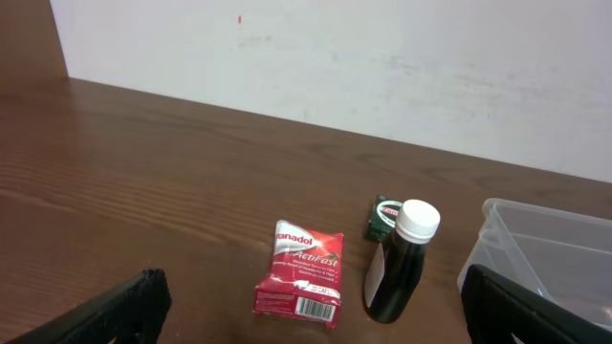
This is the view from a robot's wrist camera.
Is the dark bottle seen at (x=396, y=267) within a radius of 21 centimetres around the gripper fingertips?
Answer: Yep.
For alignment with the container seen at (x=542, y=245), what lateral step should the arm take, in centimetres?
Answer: 21.6 centimetres right.
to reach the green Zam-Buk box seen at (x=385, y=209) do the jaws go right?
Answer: Yep.
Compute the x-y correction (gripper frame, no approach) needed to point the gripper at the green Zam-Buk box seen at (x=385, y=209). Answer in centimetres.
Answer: 9.2 centimetres right, 13.1 centimetres down.
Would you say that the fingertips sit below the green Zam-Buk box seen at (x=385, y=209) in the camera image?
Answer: Yep.
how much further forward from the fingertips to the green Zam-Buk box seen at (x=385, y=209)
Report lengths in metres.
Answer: 0.244 metres.
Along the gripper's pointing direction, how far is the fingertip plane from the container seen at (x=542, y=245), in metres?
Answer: 0.156 metres.
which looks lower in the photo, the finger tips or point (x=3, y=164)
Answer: The finger tips.
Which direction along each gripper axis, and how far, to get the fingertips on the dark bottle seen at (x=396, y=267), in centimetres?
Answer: 6.8 centimetres right, 9.9 centimetres down, 11.3 centimetres forward.
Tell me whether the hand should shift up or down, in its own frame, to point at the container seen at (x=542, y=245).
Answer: Down.
